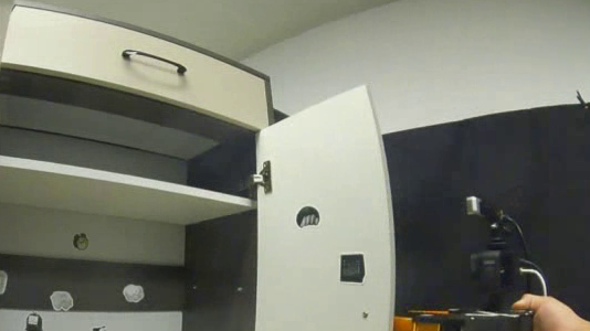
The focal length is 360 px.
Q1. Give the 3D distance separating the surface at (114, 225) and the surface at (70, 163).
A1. About 7.0 inches

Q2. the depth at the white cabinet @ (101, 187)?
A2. About 18.1 inches

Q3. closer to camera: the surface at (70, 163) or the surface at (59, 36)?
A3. The surface at (59, 36)

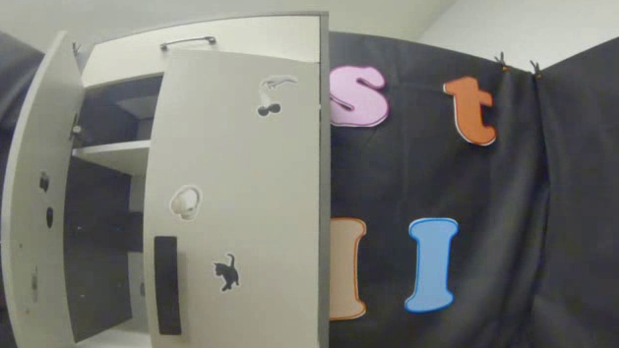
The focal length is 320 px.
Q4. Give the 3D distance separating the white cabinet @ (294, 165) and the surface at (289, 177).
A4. About 0.9 inches

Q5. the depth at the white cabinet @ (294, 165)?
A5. About 18.7 inches

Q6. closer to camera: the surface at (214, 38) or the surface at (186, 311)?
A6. The surface at (186, 311)

